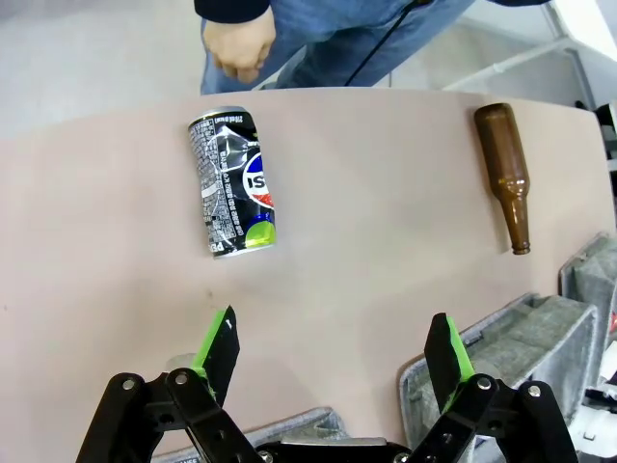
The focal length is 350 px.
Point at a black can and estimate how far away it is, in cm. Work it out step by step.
Position in the image: (236, 200)
Edges: (200, 186), (263, 174)
Size in the image = √((263 − 200)² + (186 − 174)²) = 64 px
Physical size ≈ 5.3 cm
Distance from the camera = focal length × physical size / size in the image = 350 × 5.3 / 64 = 29.0 cm
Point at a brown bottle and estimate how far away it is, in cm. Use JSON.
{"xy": [496, 122], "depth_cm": 41.7}
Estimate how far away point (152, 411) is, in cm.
9.0
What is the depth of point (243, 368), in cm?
32.0
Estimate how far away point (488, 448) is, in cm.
41.3
